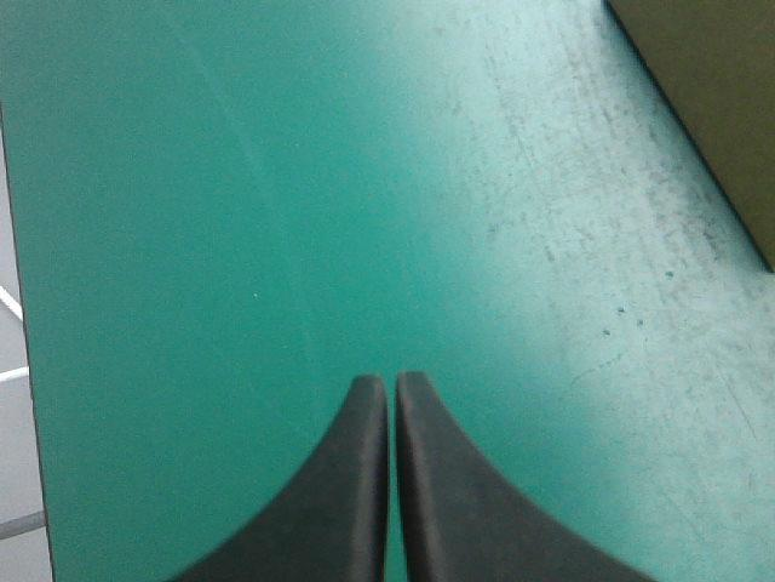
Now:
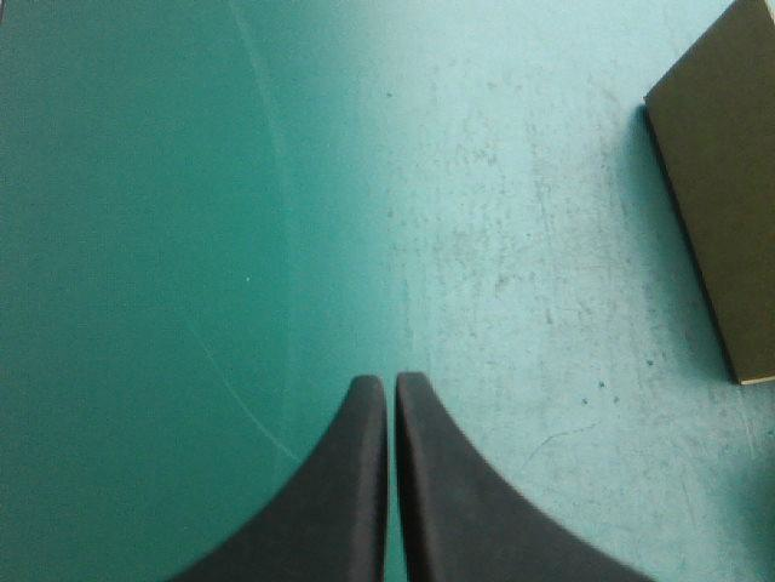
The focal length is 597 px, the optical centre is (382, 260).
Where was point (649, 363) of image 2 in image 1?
[669, 274]
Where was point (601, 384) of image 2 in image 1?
[620, 310]
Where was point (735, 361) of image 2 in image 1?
[764, 249]
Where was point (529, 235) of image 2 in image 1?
[511, 175]
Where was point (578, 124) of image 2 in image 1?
[538, 40]
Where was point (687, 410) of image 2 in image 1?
[722, 315]
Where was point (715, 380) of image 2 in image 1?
[748, 274]
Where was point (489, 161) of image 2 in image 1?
[454, 111]
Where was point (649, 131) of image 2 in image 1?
[616, 22]
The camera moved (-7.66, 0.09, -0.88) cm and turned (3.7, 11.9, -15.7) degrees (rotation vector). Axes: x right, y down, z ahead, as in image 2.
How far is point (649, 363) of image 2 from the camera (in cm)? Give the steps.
In image 1: (669, 274)
Lens distortion: small
Corrected for the turn = (669, 274) rotated by (-3.7, -11.9, 15.7) degrees = (513, 366)
Parallax in x = 513 − 649 = -136 px
Pixels from centre = 513 − 382 = 131 px
Depth = (focal length × move right − pixels from centre × move ahead) ÷ parallax = (597 × (-7.66) − 131 × (-0.88)) ÷ (-136) = (-4573.02 − (-115.28)) ÷ (-136) = -4457.74 ÷ (-136) = 32.8 cm
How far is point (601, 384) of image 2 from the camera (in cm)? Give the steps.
In image 1: (620, 310)
Lens distortion: small
Corrected for the turn = (620, 310) rotated by (-3.7, -11.9, 15.7) degrees = (463, 388)
Parallax in x = 463 − 601 = -138 px
Pixels from centre = 463 − 382 = 81 px
Depth = (focal length × move right − pixels from centre × move ahead) ÷ parallax = (597 × (-7.66) − 81 × (-0.88)) ÷ (-138) = (-4573.02 − (-71.28)) ÷ (-138) = -4501.74 ÷ (-138) = 32.6 cm
